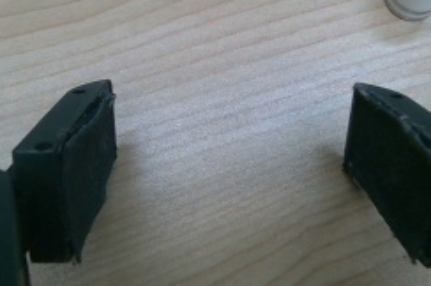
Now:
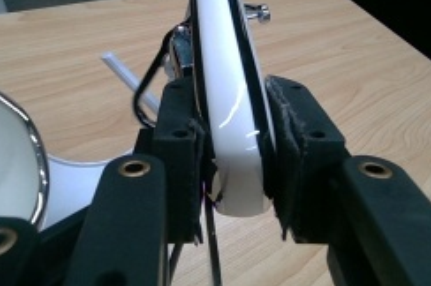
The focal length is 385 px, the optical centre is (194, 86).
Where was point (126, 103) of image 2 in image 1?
out of view
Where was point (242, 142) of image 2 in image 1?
moved
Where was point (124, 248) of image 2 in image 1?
on the gripper
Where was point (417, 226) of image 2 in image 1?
on the gripper
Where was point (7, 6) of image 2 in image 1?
out of view
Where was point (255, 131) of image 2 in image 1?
moved
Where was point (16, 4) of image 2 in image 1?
out of view
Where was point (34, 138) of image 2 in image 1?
out of view
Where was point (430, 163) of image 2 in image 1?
out of view
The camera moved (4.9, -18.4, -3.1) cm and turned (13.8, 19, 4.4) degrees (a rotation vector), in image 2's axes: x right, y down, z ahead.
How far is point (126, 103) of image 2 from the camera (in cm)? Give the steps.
Match in image 1: out of view, so can't triangulate
Depth: about 34.8 cm
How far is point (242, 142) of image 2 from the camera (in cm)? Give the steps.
Match in image 1: it moved, so can't triangulate
Depth: about 8.3 cm
